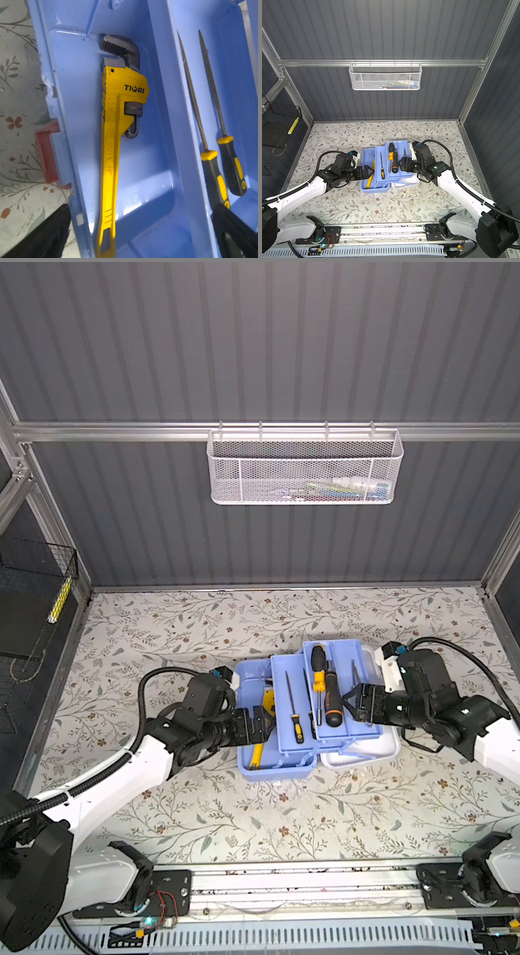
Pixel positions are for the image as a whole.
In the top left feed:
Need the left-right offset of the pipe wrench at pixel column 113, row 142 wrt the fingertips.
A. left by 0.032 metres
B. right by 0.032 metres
A
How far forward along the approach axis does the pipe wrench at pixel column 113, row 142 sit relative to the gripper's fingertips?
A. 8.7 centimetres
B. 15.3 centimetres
A
